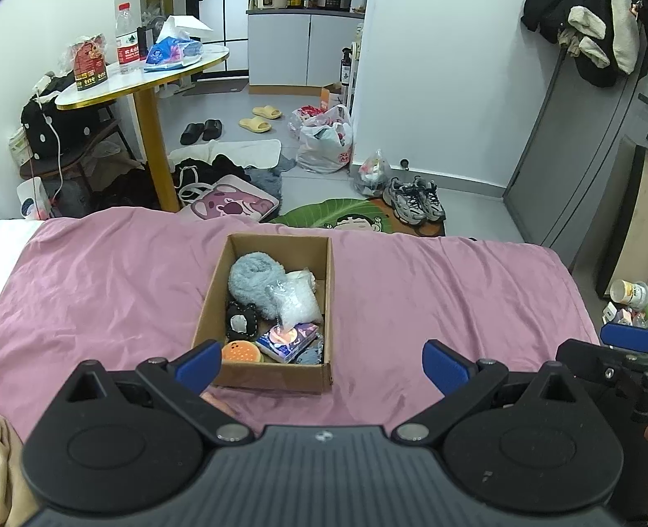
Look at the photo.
> Point (x=200, y=299): less than 80 cm from camera? Yes or no?
yes
> Okay, point (x=528, y=363) versus point (x=75, y=137): which one's closer to the camera?
point (x=528, y=363)
> Give the depth of point (x=132, y=192) relative to the camera.
108.1 cm
> Could you estimate how far point (x=319, y=360) is from the camera?
36.0 cm
> Can you estimate how far point (x=200, y=299) is from point (x=319, y=360)?
22.1 cm
> depth of point (x=260, y=273)
41.2 cm
> Work out how far point (x=344, y=18) is from point (x=132, y=192).
189.9 cm
